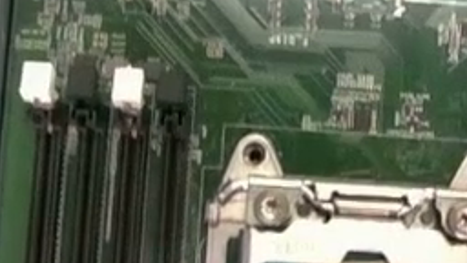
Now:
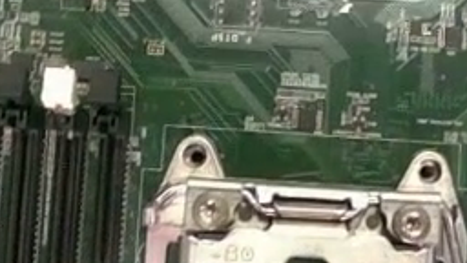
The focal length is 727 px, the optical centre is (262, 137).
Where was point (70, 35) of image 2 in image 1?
[131, 37]
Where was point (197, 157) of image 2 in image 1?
[256, 156]
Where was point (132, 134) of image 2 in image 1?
[192, 133]
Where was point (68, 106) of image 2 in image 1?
[137, 106]
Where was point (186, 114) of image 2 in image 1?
[245, 113]
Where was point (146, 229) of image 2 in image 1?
[208, 225]
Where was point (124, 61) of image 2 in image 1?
[185, 62]
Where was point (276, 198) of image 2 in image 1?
[334, 195]
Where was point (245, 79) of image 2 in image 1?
[302, 80]
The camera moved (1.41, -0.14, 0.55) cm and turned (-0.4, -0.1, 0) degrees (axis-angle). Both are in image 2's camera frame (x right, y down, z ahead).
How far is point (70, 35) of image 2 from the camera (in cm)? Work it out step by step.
Match in image 1: (131, 37)
Lens distortion: small
Corrected for the turn = (131, 37) rotated by (0.4, 0.1, 0) degrees = (132, 32)
Parallax in x = 132 - 70 = 62 px
Pixels from centre = 132 - 262 = -130 px
Depth = (focal length × move right - pixels from centre × move ahead) / parallax = (727 × 1.41 - (-130) × 0.55) / 62 = (1025.07 - (-71.5)) / 62 = 1096.57 / 62 = 17.7 cm
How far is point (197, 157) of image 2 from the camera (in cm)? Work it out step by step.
Match in image 1: (256, 156)
Lens distortion: small
Corrected for the turn = (256, 156) rotated by (0.4, 0.1, 0) degrees = (257, 151)
Parallax in x = 257 - 197 = 60 px
Pixels from centre = 257 - 262 = -5 px
Depth = (focal length × move right - pixels from centre × move ahead) / parallax = (727 × 1.41 - (-5) × 0.55) / 60 = (1025.07 - (-2.75)) / 60 = 1027.82 / 60 = 17.1 cm
